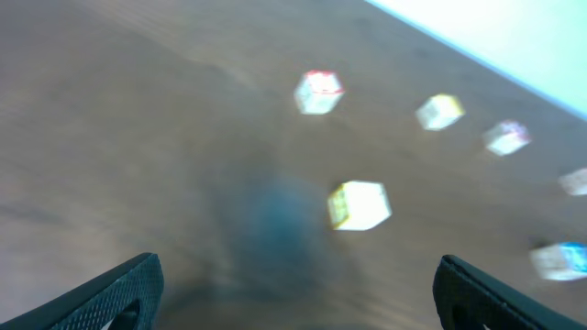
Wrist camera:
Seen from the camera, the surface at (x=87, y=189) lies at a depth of 19.0 cm.
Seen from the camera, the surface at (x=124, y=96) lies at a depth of 23.7 cm.
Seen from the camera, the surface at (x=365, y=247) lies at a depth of 24.5 cm.
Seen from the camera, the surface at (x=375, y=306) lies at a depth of 22.0 cm.
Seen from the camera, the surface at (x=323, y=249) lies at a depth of 22.9 cm.
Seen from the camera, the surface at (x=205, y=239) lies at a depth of 20.1 cm.
